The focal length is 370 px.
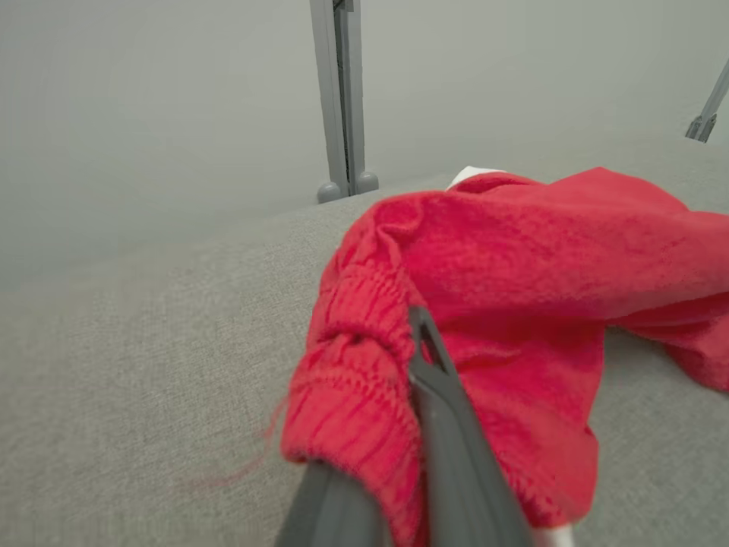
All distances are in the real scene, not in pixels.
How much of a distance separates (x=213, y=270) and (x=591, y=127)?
0.82 metres

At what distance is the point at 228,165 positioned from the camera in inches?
20.90

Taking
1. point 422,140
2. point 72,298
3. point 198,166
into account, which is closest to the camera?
point 72,298

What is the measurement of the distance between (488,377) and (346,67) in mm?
511

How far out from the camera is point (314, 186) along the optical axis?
60.6 centimetres

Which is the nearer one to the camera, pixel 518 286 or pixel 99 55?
pixel 518 286

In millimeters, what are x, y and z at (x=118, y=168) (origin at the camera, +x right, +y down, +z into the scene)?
(-298, -129, 482)

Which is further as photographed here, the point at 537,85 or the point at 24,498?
the point at 537,85

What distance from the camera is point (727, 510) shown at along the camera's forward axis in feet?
0.41

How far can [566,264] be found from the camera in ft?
0.36

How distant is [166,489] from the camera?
0.500ft

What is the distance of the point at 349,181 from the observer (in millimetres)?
640

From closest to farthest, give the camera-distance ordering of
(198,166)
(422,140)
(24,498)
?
(24,498), (198,166), (422,140)

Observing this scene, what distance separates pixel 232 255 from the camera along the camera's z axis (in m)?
0.28

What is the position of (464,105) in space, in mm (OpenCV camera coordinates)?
(170, -287, 617)

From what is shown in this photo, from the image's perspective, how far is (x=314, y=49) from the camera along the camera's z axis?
1.579ft

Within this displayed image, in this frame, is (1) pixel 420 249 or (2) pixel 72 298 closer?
(1) pixel 420 249

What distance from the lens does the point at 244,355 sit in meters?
0.20

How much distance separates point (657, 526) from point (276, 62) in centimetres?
54.6

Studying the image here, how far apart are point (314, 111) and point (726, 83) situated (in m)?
0.99

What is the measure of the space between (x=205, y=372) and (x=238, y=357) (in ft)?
0.05

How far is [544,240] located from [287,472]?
0.13m

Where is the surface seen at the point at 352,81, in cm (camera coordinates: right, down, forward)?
(-1.7, -27.4, 53.2)
